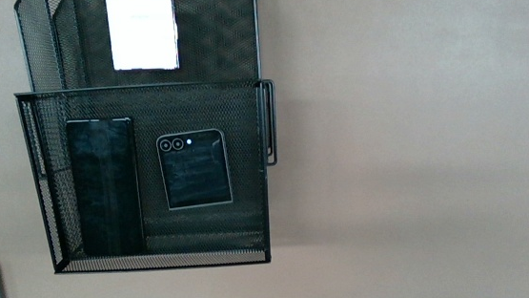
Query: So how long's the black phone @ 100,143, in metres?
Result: 0.154
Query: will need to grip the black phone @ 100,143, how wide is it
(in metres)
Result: 0.070
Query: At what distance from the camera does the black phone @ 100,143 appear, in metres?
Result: 0.391
